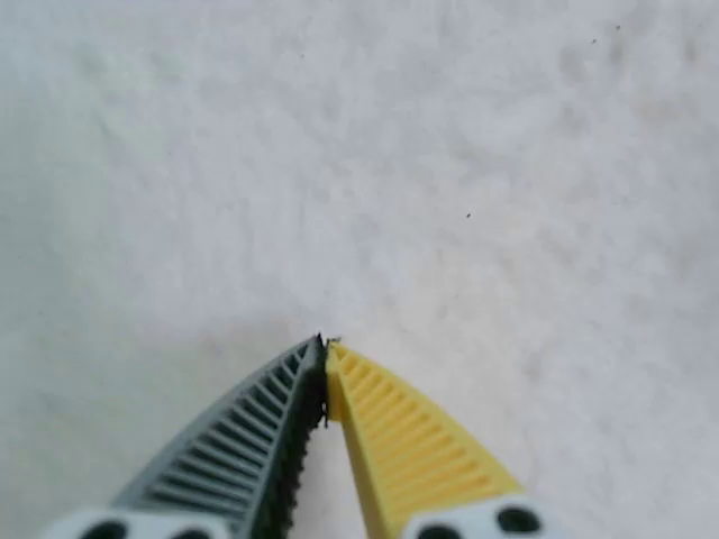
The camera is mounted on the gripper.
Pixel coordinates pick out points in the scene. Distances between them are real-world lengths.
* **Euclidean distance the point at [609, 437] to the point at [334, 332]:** 8 cm
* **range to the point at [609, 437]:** 13 cm
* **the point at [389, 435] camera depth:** 10 cm
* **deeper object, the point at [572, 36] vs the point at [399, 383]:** the point at [572, 36]
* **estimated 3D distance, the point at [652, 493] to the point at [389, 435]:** 8 cm
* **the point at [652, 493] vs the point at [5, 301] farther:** the point at [5, 301]
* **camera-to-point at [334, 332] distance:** 14 cm
